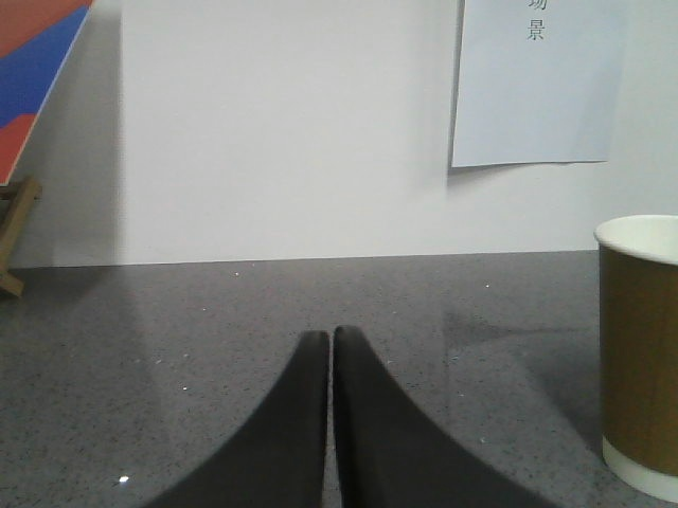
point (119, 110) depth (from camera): 637 mm
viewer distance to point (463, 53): 623 mm
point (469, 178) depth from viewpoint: 671 mm
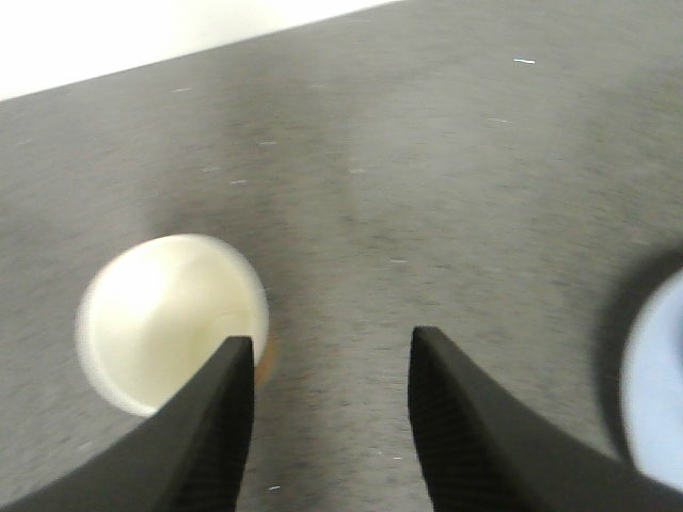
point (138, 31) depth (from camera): 457 mm
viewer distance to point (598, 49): 443 mm
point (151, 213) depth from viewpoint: 419 mm
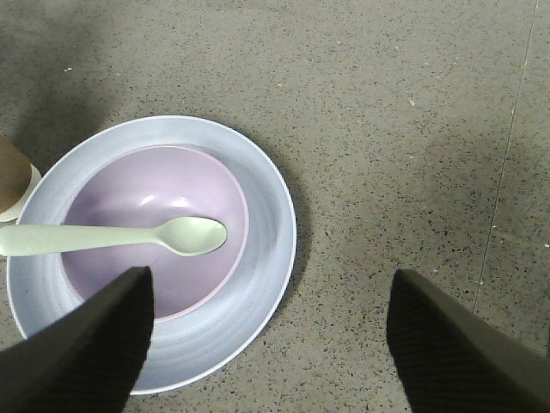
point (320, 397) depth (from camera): 303 mm
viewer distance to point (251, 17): 483 mm
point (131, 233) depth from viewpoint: 309 mm
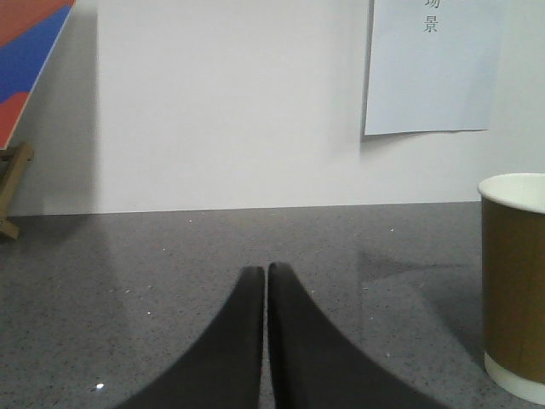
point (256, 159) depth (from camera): 682 mm
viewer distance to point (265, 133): 670 mm
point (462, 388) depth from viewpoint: 279 mm
